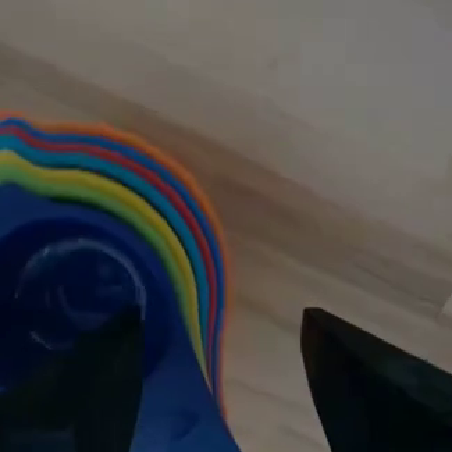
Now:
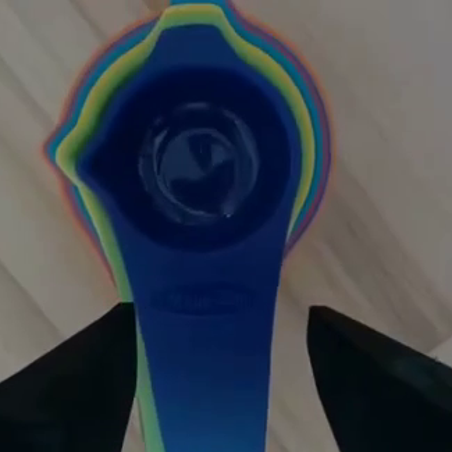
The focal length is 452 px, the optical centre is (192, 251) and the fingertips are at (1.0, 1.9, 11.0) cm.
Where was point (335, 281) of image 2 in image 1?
[314, 283]
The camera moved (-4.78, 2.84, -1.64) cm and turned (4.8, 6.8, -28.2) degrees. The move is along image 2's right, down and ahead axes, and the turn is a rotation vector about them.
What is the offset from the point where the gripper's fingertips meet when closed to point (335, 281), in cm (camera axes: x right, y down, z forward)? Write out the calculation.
Match in image 1: (314, 283)
Lens distortion: small
Corrected for the turn = (314, 283) rotated by (-4.8, -6.8, 28.2) degrees = (223, 360)
Shift in x = 223 - 335 = -112 px
Pixels from centre = 223 - 192 = 31 px
Depth = (focal length * move right - pixels from centre * move ahead) / shift = (452 * (-4.78) - 31 * (-1.64)) / (-112) = (-2160.56 - (-50.84)) / (-112) = -2109.72 / (-112) = 18.8 cm
Right of the camera = (x - centre x) * depth / focal length = (335 - 192) * 18.8 / 452 = 5.9 cm
Down from the camera = (y - centre y) * depth / focal length = (281 - 251) * 18.8 / 452 = 1.2 cm
From the fingertips = (right, down, depth) - fingertips = (5.9, 1.2, 18.8) - (1.0, 1.9, 11.0) = (4.9, -0.7, 7.8) cm
If I closed now, would that point be between the fingertips? no
